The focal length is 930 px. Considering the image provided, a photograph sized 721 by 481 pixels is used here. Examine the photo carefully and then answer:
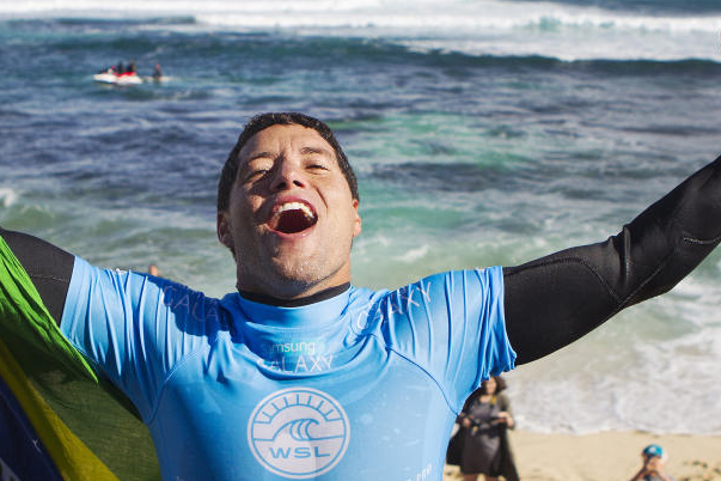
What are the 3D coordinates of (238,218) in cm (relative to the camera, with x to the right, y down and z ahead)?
(-26, -5, 200)

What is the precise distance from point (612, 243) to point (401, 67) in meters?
34.6

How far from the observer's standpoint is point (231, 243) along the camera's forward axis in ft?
6.75

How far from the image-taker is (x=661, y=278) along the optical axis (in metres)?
1.97

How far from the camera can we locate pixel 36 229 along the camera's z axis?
15679mm

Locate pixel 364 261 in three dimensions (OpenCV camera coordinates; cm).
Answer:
(5, 31, 1402)

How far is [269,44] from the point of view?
41.7m

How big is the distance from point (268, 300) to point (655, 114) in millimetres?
26881

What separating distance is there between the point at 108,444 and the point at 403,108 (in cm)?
2579

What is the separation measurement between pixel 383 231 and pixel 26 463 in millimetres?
13440

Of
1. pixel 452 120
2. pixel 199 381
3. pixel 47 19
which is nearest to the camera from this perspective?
pixel 199 381

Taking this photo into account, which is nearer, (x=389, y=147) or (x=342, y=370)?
(x=342, y=370)

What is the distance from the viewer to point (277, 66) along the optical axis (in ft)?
118

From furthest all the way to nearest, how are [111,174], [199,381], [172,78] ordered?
[172,78] > [111,174] > [199,381]

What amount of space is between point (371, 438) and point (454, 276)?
1.29ft

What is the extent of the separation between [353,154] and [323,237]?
18948 mm

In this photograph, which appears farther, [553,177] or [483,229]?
[553,177]

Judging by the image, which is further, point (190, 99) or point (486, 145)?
point (190, 99)

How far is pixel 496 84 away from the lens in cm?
3239

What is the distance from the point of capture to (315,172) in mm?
2033

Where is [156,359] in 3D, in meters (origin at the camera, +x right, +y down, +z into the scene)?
(-0.41, 0.24, 1.83)

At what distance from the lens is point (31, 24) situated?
1969 inches

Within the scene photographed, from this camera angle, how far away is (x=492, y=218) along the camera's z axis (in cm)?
1629
